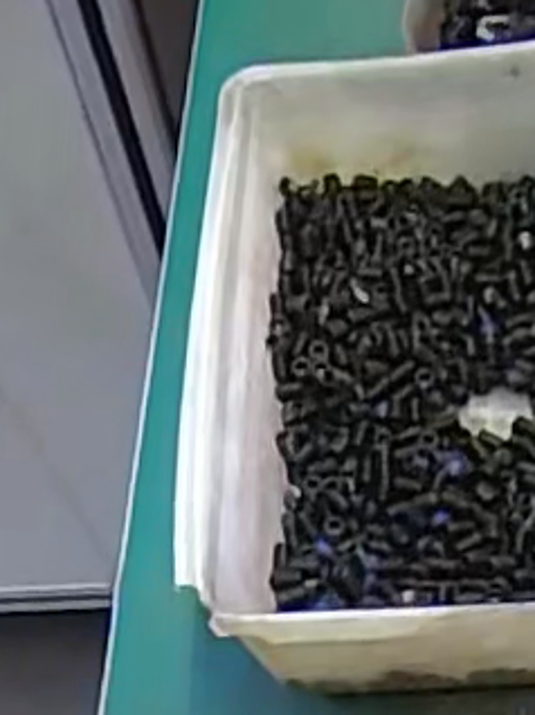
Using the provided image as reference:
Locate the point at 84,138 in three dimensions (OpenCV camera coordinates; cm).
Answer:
(-9.7, -11.6, 71.8)

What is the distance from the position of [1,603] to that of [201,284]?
844 millimetres

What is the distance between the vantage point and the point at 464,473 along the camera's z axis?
33.4 cm

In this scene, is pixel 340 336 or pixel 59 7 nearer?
pixel 340 336

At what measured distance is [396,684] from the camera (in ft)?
0.98

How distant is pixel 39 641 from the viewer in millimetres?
1119

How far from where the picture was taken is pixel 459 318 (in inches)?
14.52

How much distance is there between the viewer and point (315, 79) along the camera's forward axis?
0.40 m

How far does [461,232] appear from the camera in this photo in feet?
1.29

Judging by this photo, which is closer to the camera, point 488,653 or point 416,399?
point 488,653

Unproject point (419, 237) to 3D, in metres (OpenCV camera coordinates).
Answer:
(0.047, -0.037, 0.393)

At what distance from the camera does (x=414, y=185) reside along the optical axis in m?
0.41

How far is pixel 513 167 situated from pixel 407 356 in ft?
0.29

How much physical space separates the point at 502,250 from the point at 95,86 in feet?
1.20

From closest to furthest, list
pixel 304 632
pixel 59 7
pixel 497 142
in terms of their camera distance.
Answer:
pixel 304 632
pixel 497 142
pixel 59 7

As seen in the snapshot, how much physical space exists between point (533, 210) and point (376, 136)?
0.177ft

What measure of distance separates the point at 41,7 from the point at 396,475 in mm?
411

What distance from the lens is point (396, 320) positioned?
36.3 centimetres

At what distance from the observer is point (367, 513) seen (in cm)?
33.6

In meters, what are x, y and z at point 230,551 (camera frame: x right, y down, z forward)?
(-0.009, 0.046, 0.297)

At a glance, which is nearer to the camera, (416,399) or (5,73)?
(416,399)

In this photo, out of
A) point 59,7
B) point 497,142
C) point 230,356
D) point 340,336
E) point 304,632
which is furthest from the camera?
point 59,7
